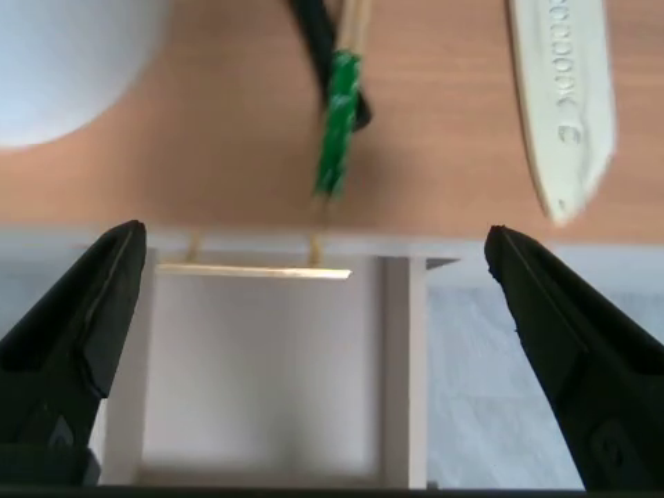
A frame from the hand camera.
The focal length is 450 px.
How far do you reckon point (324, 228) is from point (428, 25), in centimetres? 12.6 centimeters.
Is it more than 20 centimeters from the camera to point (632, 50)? Yes.
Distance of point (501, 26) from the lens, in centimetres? 25.2 centimeters.
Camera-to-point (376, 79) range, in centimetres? 25.1 centimeters.
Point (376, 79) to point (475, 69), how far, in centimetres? 5.1 centimeters.
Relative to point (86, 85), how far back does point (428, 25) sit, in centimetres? 3.8 centimeters.
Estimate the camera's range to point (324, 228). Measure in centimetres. 23.6 centimeters.
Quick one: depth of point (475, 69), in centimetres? 24.8 centimeters.
